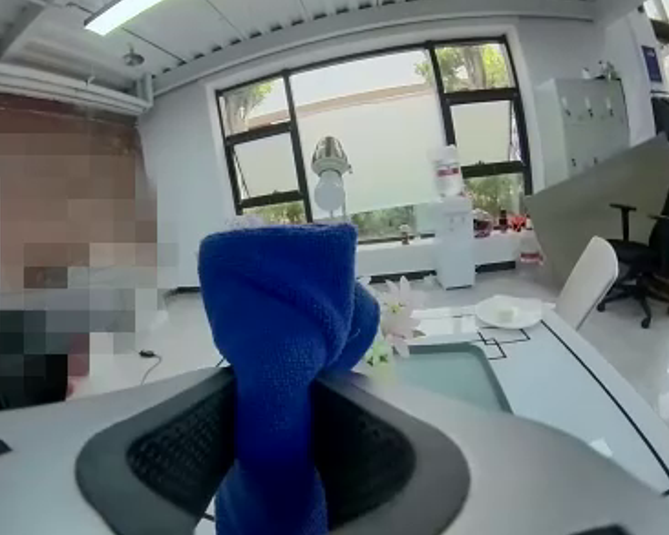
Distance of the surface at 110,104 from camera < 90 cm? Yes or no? No
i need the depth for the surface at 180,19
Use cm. Estimated at 161.5 cm.
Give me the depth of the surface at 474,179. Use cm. Estimated at 298.8 cm.
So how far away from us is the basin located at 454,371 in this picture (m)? About 0.479 m from the camera.
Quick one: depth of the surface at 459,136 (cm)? Roughly 284.3 cm from the viewpoint.
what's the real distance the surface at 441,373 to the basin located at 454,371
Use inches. Approximately 0.9 in.
